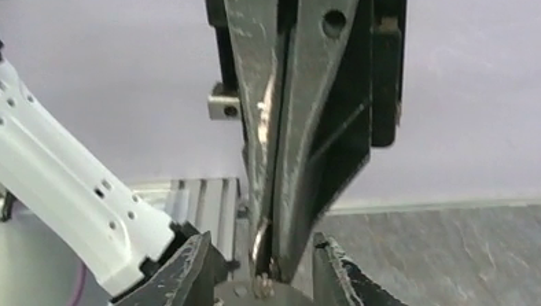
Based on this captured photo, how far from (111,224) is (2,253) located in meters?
0.327

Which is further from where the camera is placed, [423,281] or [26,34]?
[26,34]

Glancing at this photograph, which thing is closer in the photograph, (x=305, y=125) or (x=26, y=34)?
(x=305, y=125)

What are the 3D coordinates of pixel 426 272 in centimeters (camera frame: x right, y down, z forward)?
(16.9, 13.0, 63.9)

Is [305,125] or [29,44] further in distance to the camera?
[29,44]

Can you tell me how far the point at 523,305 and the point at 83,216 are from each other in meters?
0.438

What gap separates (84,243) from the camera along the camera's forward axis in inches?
17.31

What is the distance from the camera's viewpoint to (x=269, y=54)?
0.618ft

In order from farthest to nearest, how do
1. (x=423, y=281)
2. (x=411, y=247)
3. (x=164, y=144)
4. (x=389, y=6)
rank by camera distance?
1. (x=164, y=144)
2. (x=411, y=247)
3. (x=423, y=281)
4. (x=389, y=6)

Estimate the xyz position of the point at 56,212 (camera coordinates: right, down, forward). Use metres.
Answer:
(-0.156, 0.043, 0.432)

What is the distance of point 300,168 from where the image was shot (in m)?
0.180

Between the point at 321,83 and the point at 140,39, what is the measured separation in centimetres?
55.3

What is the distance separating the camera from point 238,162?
79.6 centimetres

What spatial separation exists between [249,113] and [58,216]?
294 mm

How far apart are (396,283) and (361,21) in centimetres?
47.3

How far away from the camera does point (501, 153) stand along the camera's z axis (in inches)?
30.96

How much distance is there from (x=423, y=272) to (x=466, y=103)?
0.770 ft

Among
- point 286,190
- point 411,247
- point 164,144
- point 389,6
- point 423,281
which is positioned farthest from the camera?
point 164,144

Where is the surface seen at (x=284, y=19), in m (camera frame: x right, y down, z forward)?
(0.005, -0.043, 0.193)

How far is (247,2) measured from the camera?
19.1cm

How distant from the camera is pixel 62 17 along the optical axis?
2.246 ft

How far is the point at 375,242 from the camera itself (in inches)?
26.91

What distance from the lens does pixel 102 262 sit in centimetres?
44.2
